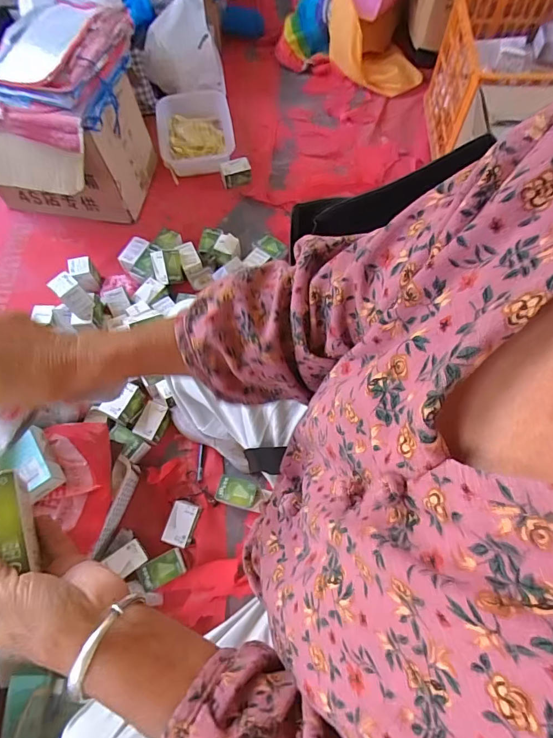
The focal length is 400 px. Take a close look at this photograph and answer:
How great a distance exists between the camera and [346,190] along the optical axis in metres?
1.206

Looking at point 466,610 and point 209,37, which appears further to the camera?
point 209,37

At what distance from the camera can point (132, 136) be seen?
1.089 metres

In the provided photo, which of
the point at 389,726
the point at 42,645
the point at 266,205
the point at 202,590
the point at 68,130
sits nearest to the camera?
the point at 389,726

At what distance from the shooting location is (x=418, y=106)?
1387 millimetres

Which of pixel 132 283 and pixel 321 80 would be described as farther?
pixel 321 80

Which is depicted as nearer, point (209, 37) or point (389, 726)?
point (389, 726)

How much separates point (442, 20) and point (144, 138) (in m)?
0.975

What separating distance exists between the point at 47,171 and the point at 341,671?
42.88 inches

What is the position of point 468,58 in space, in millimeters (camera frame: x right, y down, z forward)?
(502, -805, 1129)

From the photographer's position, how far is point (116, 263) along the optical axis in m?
1.134

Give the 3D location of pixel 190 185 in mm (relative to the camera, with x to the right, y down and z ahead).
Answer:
(-252, -521, 1217)

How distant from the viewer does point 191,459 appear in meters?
0.891

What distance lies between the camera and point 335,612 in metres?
0.198

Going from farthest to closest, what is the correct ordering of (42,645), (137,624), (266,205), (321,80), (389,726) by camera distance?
(321,80) → (266,205) → (137,624) → (42,645) → (389,726)

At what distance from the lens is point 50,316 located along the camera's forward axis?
0.950m

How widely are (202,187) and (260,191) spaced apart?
0.564ft

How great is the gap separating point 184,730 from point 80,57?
3.635ft

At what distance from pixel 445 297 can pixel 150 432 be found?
2.518ft

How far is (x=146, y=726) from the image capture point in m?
0.213

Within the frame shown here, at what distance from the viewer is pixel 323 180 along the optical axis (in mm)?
1204

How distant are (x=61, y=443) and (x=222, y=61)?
127.2 cm

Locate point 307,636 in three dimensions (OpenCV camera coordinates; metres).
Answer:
(0.017, 0.152, 0.216)
